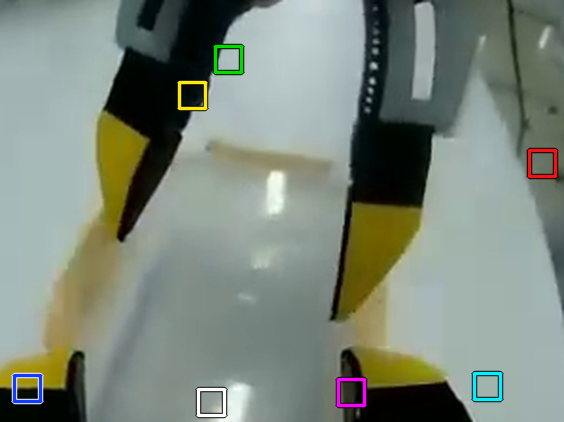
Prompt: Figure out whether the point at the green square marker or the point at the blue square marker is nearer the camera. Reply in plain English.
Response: Between the point at the blue square marker and the point at the green square marker, the one that comes first in depth is the point at the blue square marker.

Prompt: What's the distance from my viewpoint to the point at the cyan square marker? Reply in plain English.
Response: From the viewpoint of this photo, the point at the cyan square marker is 20.6cm away.

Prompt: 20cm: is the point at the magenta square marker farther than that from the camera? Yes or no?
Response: No

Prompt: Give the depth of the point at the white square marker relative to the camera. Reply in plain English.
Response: The camera is separated from the point at the white square marker by 18.7cm.

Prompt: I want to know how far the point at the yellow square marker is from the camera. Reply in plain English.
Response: The camera is separated from the point at the yellow square marker by 12.0cm.

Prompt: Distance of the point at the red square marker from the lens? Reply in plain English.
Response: The distance from the camera to the point at the red square marker is 155.8cm.

